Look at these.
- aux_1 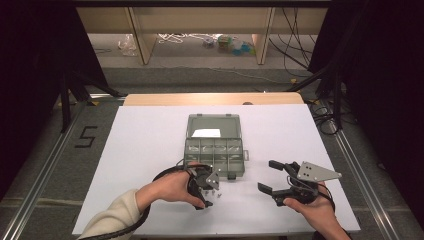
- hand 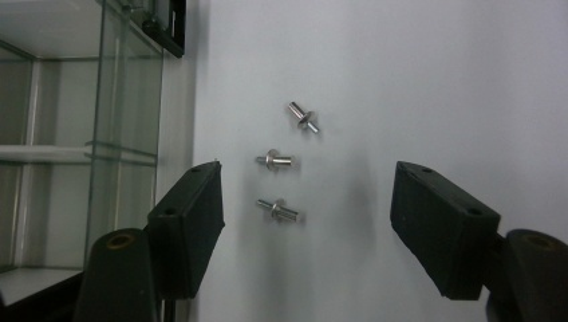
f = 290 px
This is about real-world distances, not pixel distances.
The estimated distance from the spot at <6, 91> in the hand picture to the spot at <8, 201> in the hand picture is 0.047 metres.
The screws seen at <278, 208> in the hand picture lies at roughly 0.118 metres from the camera.
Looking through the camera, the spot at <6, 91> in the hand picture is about 0.123 metres away.
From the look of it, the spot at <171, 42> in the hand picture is 0.116 metres from the camera.
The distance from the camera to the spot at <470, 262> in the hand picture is 0.066 metres.
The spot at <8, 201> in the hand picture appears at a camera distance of 0.124 metres.
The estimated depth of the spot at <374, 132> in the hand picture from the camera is 0.121 metres.
